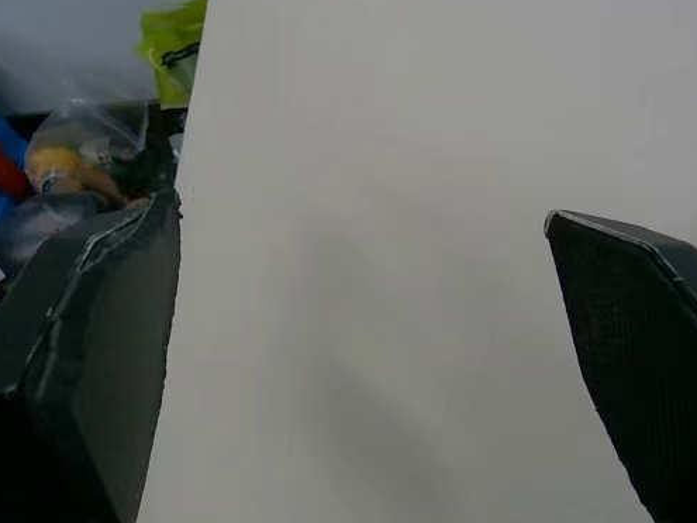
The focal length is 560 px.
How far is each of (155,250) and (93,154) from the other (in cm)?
96.6

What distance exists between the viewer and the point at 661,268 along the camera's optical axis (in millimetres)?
70

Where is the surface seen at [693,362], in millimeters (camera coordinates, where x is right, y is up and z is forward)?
(40, -12, 64)

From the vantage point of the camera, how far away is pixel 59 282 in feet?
0.20

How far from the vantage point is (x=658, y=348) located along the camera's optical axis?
0.230ft

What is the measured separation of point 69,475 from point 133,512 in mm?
15

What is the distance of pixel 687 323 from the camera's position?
6.5 centimetres

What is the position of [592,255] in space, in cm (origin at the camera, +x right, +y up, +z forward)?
(3.8, 0.1, 8.7)

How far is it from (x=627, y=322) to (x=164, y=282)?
68mm

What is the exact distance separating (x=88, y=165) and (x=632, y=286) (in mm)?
998

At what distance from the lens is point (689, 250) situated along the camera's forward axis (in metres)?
0.07

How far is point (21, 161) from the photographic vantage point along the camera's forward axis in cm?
92.8

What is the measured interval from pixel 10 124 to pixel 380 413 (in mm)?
1080

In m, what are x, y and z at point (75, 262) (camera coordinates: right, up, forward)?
(-0.032, 0.000, 0.064)

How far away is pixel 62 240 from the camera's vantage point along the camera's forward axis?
0.07m

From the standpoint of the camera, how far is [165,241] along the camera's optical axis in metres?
0.09

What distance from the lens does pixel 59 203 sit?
0.89 m
